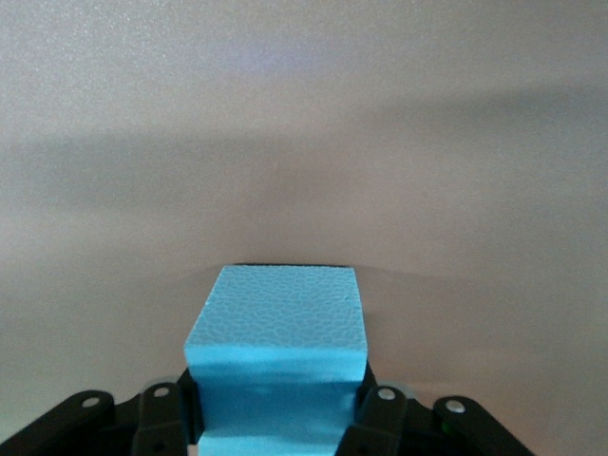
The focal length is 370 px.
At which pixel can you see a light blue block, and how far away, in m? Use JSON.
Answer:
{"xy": [278, 318], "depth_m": 0.126}

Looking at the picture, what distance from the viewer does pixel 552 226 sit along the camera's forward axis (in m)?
0.155

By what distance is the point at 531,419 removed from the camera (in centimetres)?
19.7

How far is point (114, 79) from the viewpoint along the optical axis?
0.467 feet

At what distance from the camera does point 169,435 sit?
87 mm

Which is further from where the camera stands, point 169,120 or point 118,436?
point 169,120

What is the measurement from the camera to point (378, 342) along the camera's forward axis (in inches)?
7.19

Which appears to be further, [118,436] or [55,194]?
[55,194]

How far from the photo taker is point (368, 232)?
0.161 m

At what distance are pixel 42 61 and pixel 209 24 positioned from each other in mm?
68

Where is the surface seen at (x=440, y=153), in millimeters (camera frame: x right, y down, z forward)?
(53, -31, 146)

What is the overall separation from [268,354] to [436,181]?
0.312 ft

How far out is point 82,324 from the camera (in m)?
0.189

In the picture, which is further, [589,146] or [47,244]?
[47,244]

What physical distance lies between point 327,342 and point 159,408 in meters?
0.052

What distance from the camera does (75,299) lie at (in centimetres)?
18.3

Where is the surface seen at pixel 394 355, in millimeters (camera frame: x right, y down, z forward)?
(44, 62, 185)

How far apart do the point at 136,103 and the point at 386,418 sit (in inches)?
5.64
